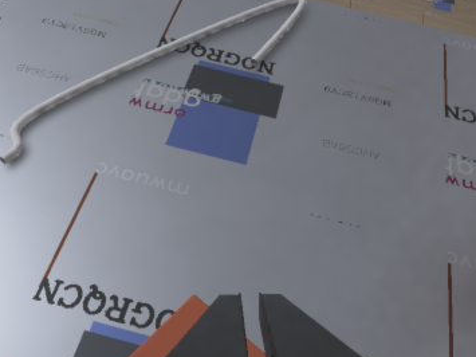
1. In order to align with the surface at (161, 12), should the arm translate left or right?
Left
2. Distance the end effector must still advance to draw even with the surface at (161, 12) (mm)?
313 millimetres
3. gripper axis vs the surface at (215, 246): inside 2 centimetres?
No
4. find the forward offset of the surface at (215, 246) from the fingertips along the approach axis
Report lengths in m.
0.145 metres
